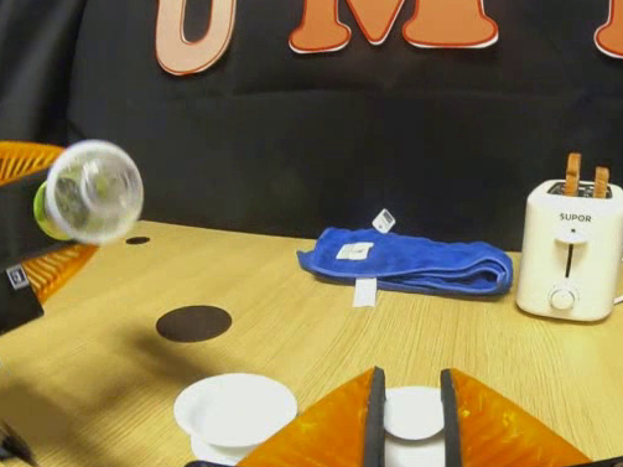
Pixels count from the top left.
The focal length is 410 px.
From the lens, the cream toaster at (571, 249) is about 13.2 inches away.
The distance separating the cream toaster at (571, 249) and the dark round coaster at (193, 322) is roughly 17.2 inches.
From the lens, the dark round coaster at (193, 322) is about 18.1 inches away.
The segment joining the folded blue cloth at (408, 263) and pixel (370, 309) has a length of 4.1 inches.
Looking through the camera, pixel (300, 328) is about 17.3 inches away.
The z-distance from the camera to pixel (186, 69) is 28.6 inches.
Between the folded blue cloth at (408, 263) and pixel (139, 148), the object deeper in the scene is pixel (139, 148).
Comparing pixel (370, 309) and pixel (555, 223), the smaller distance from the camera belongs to pixel (555, 223).
